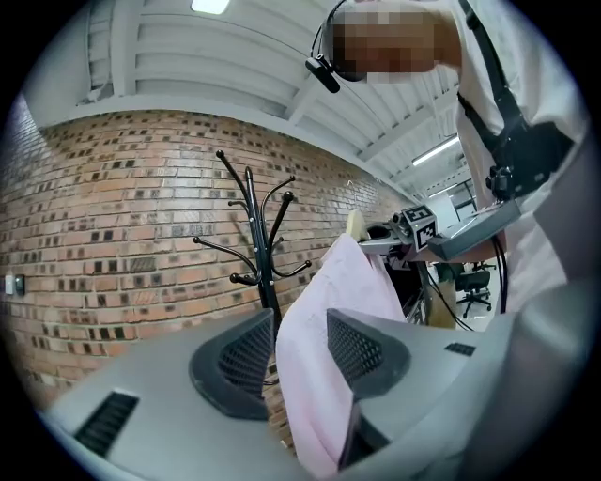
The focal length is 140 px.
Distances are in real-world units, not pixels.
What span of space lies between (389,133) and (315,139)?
147.9cm

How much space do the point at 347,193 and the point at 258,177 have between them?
43.00 inches

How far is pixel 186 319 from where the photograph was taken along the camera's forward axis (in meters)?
0.431

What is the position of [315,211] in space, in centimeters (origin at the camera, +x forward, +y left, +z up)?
(114.3, -10.7, 19.5)

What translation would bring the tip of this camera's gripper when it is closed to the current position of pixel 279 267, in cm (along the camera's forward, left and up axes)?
(68.2, 13.5, -12.5)

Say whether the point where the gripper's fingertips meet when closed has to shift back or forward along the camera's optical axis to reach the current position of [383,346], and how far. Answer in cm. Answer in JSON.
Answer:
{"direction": "back", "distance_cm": 5.9}

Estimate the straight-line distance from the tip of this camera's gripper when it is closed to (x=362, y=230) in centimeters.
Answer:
23.4

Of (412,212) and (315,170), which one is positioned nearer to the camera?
(412,212)

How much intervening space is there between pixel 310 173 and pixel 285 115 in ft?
2.725

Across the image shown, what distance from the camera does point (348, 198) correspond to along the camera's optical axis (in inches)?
62.01

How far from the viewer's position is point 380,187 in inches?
100.96

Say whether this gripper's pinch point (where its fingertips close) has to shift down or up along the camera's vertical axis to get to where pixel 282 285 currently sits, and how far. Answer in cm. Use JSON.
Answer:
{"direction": "down", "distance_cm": 22.0}

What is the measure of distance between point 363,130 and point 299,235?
2.284 metres

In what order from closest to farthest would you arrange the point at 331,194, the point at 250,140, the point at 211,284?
the point at 211,284
the point at 250,140
the point at 331,194

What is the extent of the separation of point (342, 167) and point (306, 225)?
128.1cm

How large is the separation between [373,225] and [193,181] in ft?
2.927

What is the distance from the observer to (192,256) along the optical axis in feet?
1.773

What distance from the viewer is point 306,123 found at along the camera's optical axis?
1691 millimetres

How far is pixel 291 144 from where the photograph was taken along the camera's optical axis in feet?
4.410

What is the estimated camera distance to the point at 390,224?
30.6 centimetres

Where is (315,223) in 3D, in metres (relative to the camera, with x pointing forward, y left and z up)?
(1.094, -0.102, 0.099)

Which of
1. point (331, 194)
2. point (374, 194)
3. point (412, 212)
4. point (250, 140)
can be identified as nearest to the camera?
point (412, 212)

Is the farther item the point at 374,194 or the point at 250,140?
the point at 374,194

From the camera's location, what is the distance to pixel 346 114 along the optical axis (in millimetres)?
1629

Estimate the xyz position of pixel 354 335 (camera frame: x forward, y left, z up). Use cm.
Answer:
(7.2, -3.1, -6.0)

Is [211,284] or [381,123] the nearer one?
[211,284]

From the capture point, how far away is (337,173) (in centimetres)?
165.8
